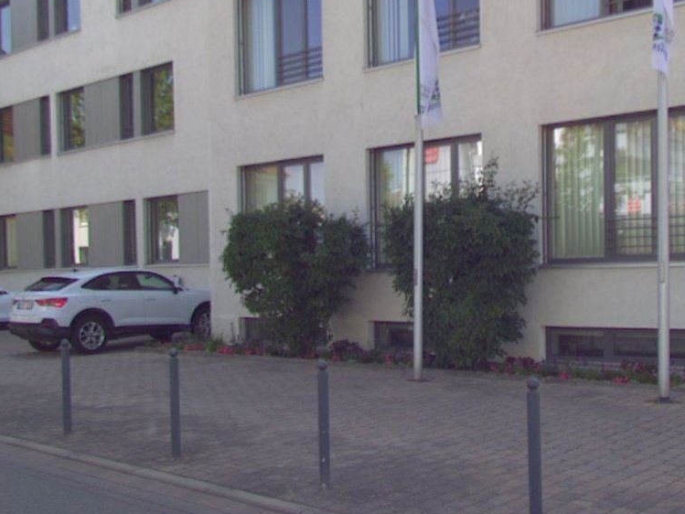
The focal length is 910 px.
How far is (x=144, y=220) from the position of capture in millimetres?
24332

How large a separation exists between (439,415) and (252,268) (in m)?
5.89

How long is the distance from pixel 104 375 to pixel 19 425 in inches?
177

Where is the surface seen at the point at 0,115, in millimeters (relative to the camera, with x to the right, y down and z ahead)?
(-10868, -4372, 30301)

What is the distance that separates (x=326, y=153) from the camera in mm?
15772

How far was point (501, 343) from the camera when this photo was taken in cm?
1202

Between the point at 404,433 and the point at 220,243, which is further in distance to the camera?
the point at 220,243

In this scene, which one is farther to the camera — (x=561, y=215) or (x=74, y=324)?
(x=74, y=324)

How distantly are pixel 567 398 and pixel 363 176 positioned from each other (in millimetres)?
6409

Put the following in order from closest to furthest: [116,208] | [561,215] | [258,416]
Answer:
[258,416] < [561,215] < [116,208]

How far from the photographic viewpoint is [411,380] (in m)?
11.8

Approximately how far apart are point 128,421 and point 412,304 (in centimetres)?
427

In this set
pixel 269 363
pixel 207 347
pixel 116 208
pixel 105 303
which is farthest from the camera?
pixel 116 208

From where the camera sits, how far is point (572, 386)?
34.9 feet

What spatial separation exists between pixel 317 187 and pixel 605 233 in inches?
234

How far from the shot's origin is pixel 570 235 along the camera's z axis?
13314 mm

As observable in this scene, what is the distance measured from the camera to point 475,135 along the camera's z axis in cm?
1382

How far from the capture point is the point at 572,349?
38.7 ft

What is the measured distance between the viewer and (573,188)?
13038 millimetres

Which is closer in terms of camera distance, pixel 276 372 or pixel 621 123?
pixel 621 123

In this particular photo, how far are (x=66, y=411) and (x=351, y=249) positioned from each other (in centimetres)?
547

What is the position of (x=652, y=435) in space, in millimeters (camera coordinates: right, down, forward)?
(2722, 1517, 7761)

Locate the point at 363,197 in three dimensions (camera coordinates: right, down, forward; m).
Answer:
(0.38, -0.96, 15.19)
